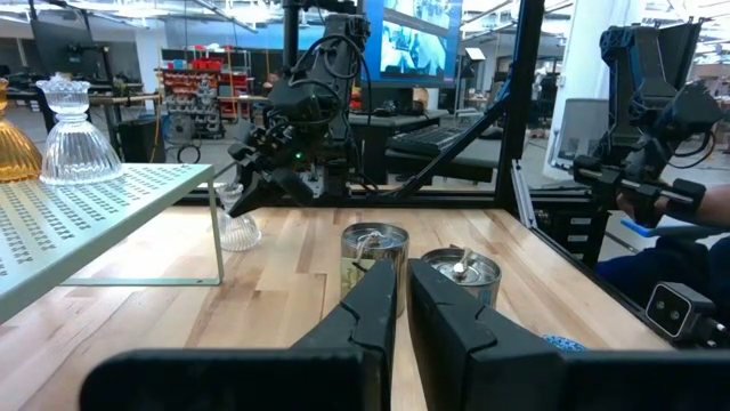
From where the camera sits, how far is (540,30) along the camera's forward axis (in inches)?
24.78

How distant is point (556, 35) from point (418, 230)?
3450 mm

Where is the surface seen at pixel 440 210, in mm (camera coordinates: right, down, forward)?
(137, 3, 700)

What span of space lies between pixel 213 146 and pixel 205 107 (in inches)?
14.33

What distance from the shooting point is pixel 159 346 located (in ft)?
1.107

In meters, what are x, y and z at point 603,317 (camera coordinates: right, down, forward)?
(0.258, 0.119, 0.401)

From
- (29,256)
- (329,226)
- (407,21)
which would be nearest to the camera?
(29,256)

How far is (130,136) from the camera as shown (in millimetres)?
2689

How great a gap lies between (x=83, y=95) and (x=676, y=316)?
0.621 m

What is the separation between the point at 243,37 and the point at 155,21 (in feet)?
2.475

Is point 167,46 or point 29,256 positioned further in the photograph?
point 167,46

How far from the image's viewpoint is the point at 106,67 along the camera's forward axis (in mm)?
2370

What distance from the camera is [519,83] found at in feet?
2.171

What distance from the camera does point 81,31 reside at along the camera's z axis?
7.363 ft

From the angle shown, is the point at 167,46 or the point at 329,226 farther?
the point at 167,46

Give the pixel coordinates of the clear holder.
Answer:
(238, 228)

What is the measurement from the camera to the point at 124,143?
267.9 cm

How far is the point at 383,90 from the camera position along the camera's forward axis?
41.98 inches
